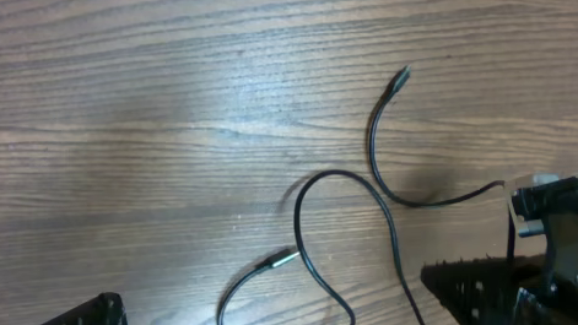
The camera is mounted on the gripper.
How far does pixel column 464, row 253 sit from pixel column 458, row 206?
A: 5.4 cm
B: 2.8 cm
C: 0.8 cm
D: 1.5 cm
Answer:
A: 5.4 cm
i need the depth for pixel column 468, row 107
A: 20.0 cm
B: 28.5 cm
C: 40.6 cm
D: 14.1 cm
Answer:
C: 40.6 cm
Depth of pixel column 75, row 156 from the viewer?
A: 32.9 cm
B: 22.3 cm
Answer:
A: 32.9 cm
Estimate the camera's range to pixel column 436, row 12.
A: 38.9 cm
B: 20.2 cm
Answer:
A: 38.9 cm
Quick one: depth of pixel column 131, row 264?
A: 34.5 cm
B: 62.5 cm
Answer:
A: 34.5 cm
So how far away from us is pixel column 458, row 206 in this picture?
A: 76.6 cm
B: 41.4 cm
Answer:
B: 41.4 cm
